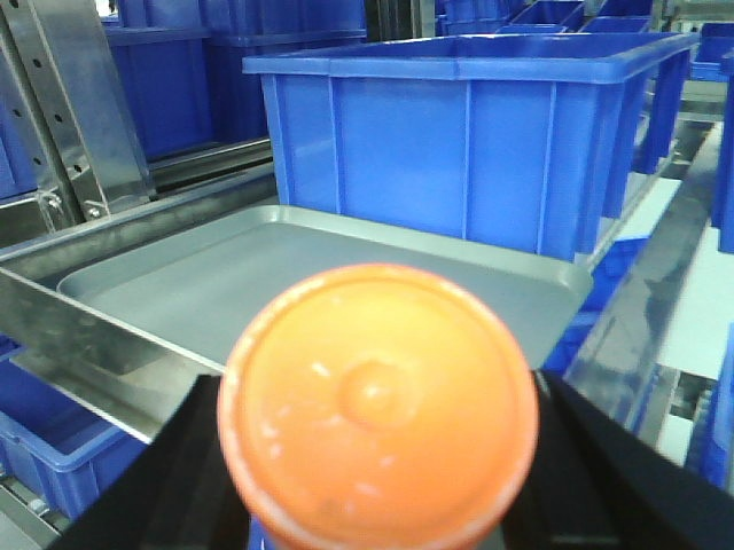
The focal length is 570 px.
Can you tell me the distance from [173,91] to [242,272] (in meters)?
0.46

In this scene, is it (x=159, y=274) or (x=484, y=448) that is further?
(x=159, y=274)

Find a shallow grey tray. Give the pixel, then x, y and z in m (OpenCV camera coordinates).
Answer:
[208,288], at (-0.128, 0.026, 0.459)

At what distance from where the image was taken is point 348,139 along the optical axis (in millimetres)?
535

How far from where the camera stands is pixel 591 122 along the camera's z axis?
411 mm

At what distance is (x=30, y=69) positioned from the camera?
0.53 m

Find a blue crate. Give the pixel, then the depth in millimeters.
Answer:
(459, 139), 470 millimeters

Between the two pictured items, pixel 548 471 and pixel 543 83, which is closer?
pixel 548 471

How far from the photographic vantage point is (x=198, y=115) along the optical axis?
86.5 centimetres

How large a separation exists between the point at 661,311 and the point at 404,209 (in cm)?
22.8

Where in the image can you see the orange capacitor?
(379, 401)

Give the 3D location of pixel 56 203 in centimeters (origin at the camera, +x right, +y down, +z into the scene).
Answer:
(-32.3, -5.5, 59.8)

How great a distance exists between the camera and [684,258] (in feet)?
1.62

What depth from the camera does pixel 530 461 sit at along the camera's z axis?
0.286ft

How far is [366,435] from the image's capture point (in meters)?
0.09

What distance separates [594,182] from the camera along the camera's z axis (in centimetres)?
43.9

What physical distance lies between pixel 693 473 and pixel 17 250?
0.51 m

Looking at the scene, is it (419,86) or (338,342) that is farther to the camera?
(419,86)

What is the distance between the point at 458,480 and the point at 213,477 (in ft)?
0.12

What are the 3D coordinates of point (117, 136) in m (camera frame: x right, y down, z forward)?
(-0.248, -0.119, 0.570)
